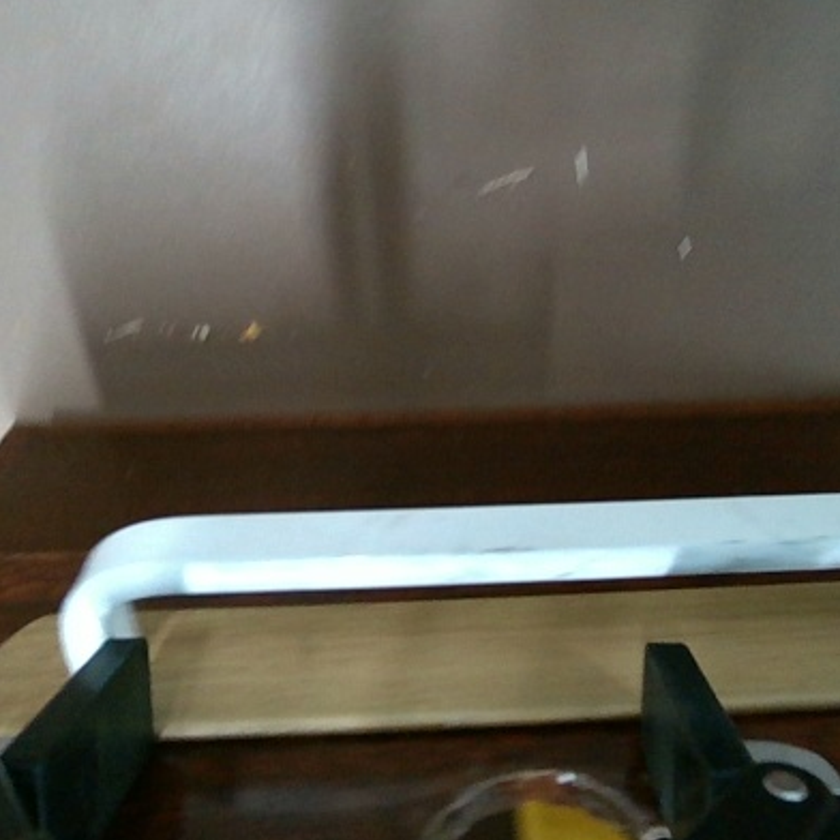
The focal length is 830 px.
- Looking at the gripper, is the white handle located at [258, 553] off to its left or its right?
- Left!
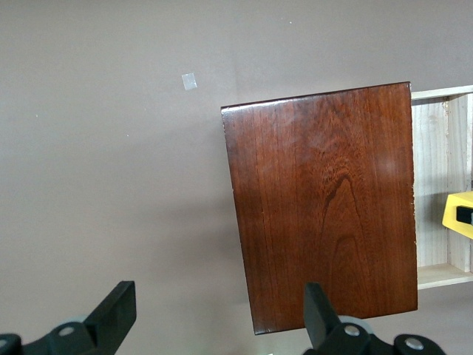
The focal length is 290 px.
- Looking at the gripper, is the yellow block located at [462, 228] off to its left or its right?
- Right!
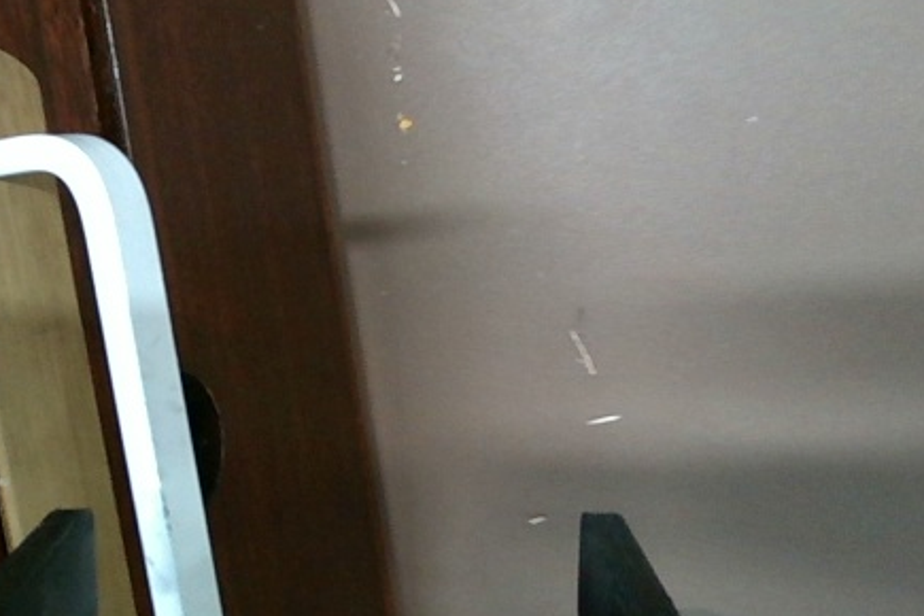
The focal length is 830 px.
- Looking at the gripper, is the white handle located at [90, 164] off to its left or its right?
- Left!
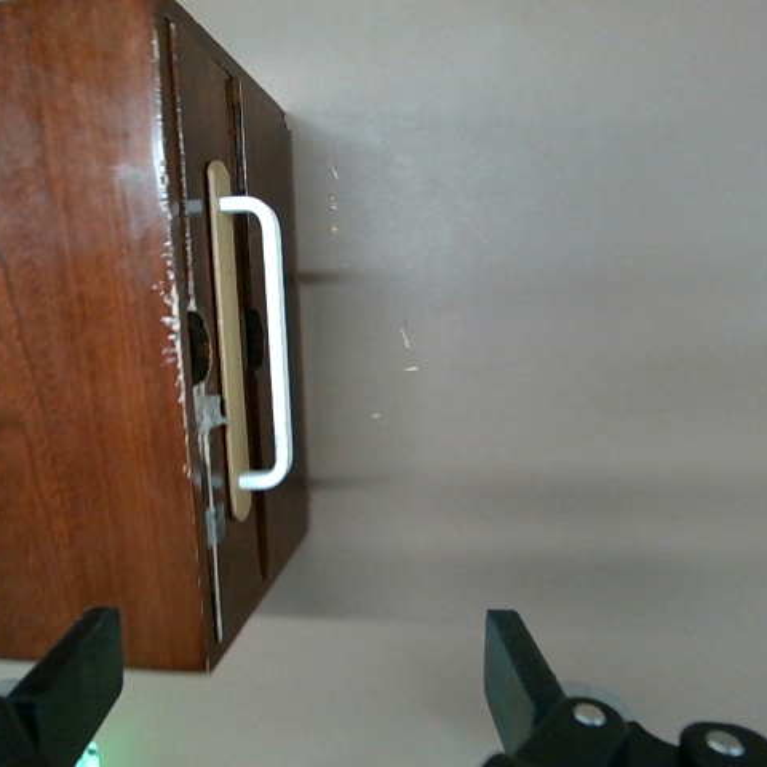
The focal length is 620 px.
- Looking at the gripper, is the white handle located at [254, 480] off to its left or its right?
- Left!
